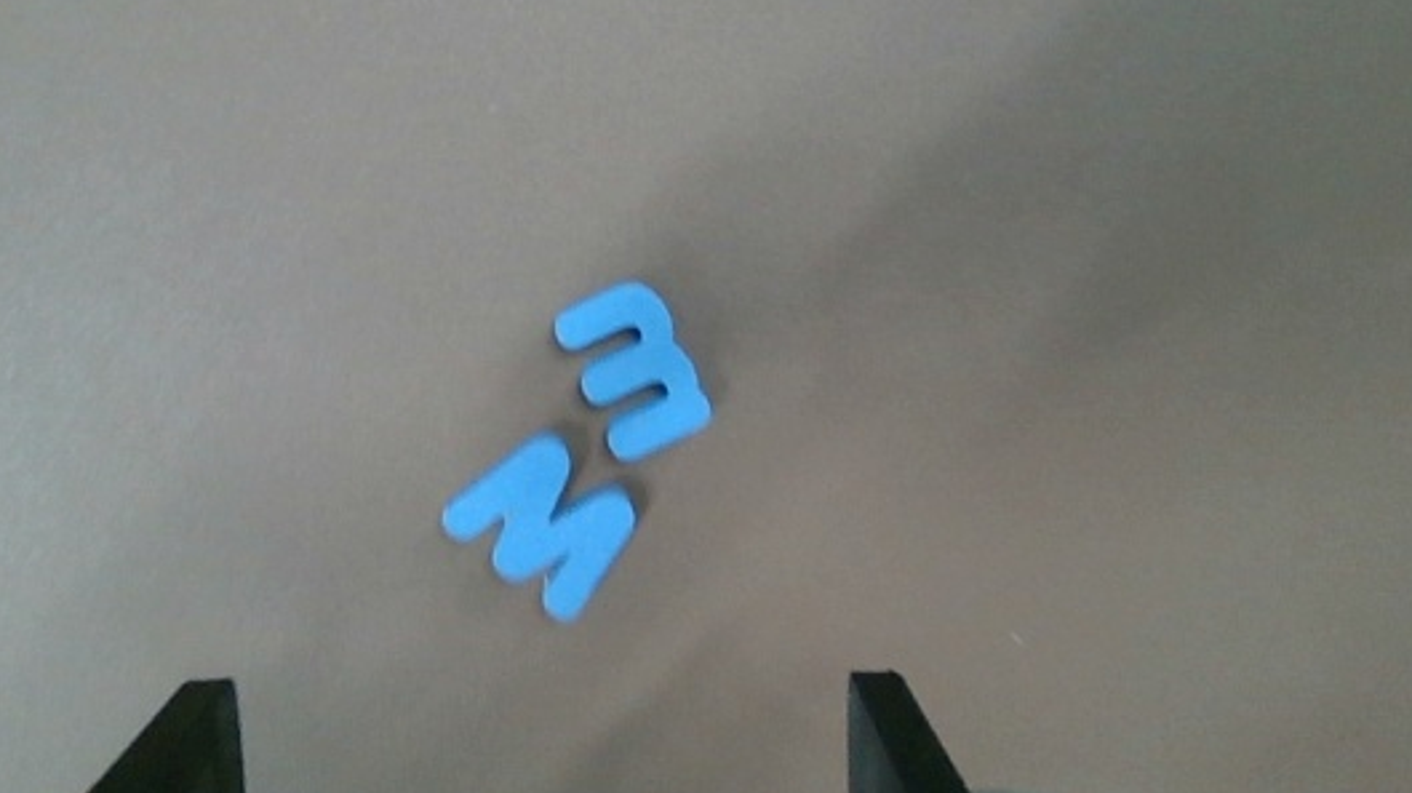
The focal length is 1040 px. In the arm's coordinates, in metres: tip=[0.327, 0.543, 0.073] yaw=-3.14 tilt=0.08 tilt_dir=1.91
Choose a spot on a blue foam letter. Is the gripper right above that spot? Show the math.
Blue foam letter: at (569, 543)
Where the gripper would land: (555, 524)
Error right in the picture ≈ 0.003 m
Error up in the picture ≈ -0.005 m
Picture right, in the arm's axes = (cos(yaw), sin(yaw)) = (cos(-3.14), sin(-3.14)) = (-1.000, -0.002)
Picture up, in the arm's axes = (-sin(yaw), cos(yaw)) = (0.002, -1.000)
Move = error right × picture right + error up × picture up = 0.003 × (-1.000, -0.002) + (-0.005) × (0.002, -1.000) = (-0.003, 0.005) m
Goal = tip + move = (0.327, 0.543) + (-0.003, 0.005) = (0.324, 0.548) m
Length of the move = √((-0.003)² + 0.005²) = 0.006 m
Lined up (within 0.02 m)? 0.006 < 0.02, so yes
